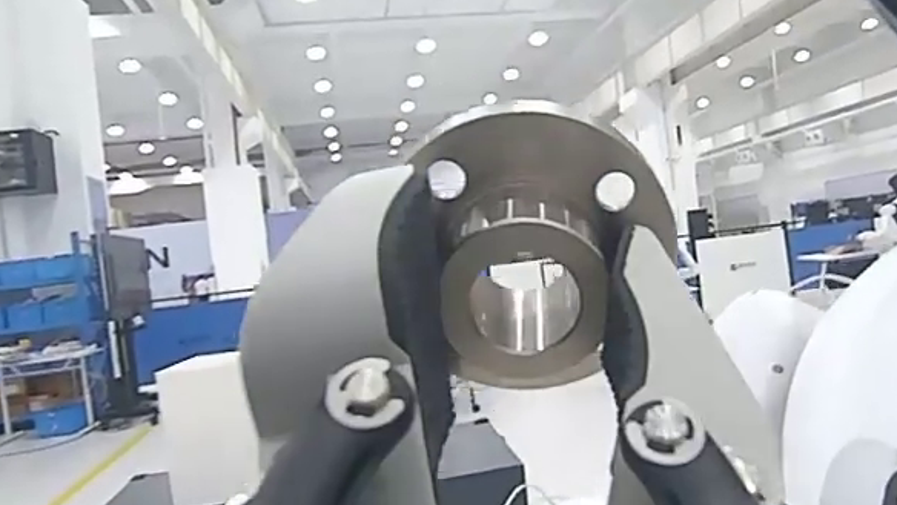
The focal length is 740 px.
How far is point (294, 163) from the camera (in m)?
8.252
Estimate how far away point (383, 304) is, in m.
0.105
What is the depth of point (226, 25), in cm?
813.0
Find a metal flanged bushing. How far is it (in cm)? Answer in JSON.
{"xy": [538, 191], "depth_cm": 13.2}
